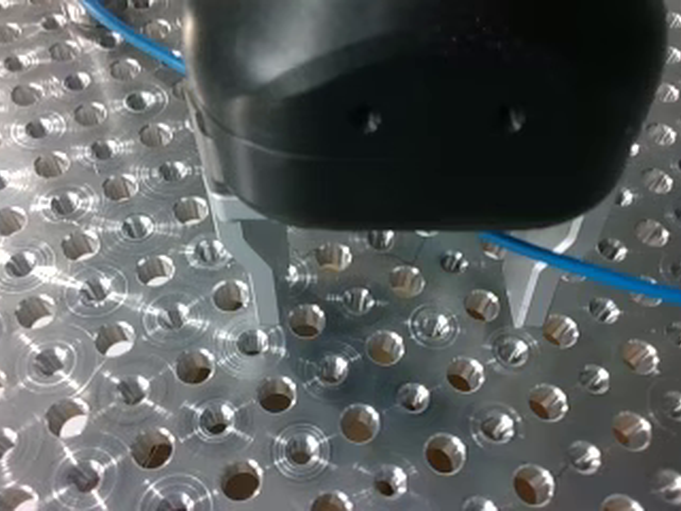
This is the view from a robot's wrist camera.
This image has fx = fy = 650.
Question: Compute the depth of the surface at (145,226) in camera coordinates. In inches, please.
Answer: 6.7

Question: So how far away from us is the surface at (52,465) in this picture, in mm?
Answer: 136

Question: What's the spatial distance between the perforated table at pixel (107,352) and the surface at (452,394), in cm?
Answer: 8.1

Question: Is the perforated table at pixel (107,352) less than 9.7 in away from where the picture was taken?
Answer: yes

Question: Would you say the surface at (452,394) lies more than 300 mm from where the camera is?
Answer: no

